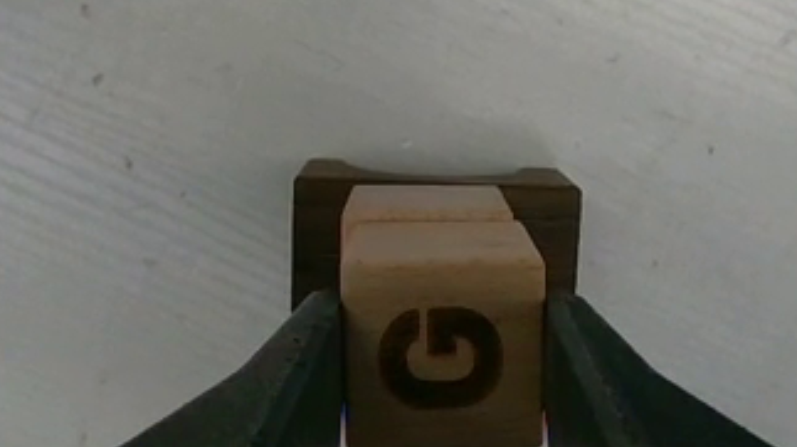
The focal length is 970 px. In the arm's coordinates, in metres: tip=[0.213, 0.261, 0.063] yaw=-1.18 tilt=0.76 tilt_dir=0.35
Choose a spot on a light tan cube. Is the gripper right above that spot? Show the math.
Light tan cube: pixel (440, 344)
Spot straight below the gripper: (450, 297)
Offset right in the picture ≈ -0.002 m
Offset up in the picture ≈ -0.005 m
Picture right, in the arm's axes = (cos(yaw), sin(yaw)) = (cos(-1.18), sin(-1.18)) = (0.381, -0.925)
Picture up, in the arm's axes = (-sin(yaw), cos(yaw)) = (0.925, 0.381)
Move = offset right · picture right + offset up · picture up = -0.002 · (0.381, -0.925) + (-0.005) · (0.925, 0.381) = (-0.005, 0.000) m
Target = tip + move = (0.213, 0.261) + (-0.005, 0.000) = (0.208, 0.261) m
Length of the move = √((-0.005)² + 0.000²) = 0.005 m
Lined up (within 0.02 m)? 0.005 < 0.02, so yes
